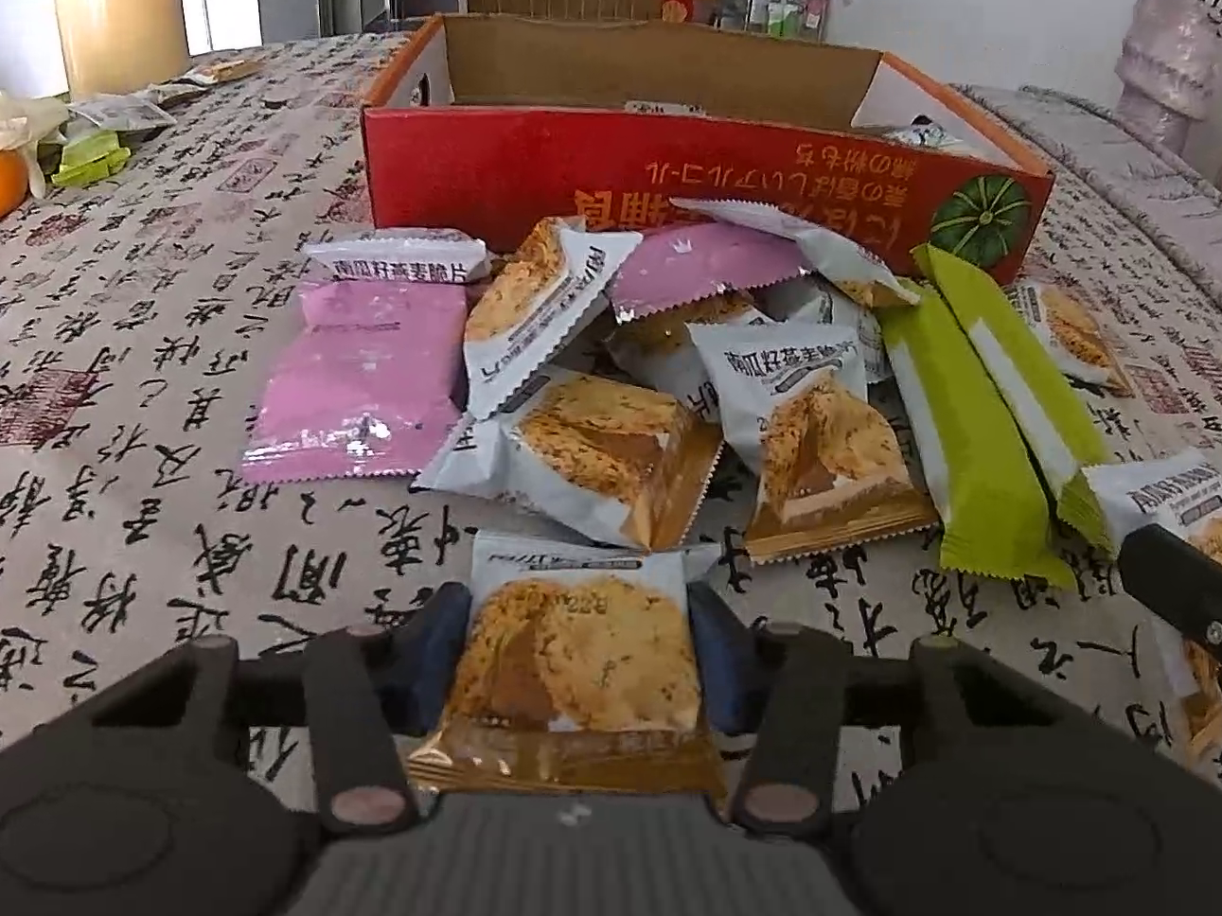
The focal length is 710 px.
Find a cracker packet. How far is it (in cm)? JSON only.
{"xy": [603, 456], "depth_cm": 17.3}
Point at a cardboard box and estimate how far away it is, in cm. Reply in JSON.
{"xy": [498, 123], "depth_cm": 26.2}
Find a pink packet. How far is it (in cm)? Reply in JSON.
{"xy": [356, 396], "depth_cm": 20.6}
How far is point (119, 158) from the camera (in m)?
0.377
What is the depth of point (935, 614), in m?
0.180
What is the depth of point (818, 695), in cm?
8.1
